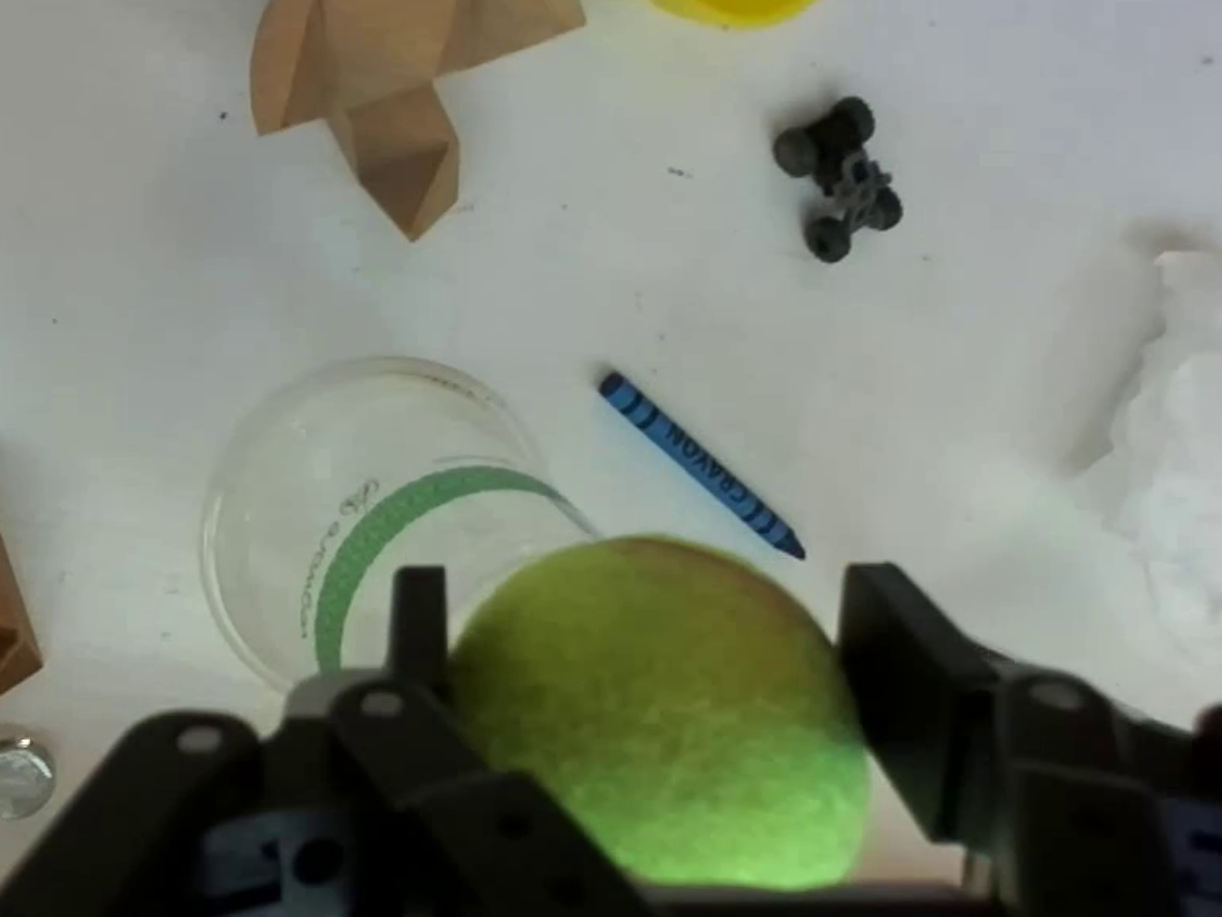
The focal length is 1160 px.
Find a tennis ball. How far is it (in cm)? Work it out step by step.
Pixel: (646, 670)
Endpoints: (511, 578), (856, 850)
Size in pixels = √((856 - 511)² + (850 - 578)²) = 439 px
Actual size ≈ 5.5 cm
Distance = focal length · actual size / size in pixels = 1160 · 5.5 / 439 = 14.5 cm
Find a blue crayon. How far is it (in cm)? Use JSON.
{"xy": [618, 388], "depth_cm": 30.8}
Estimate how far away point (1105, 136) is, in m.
0.347
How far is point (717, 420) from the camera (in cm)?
32.6
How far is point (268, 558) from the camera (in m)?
0.284
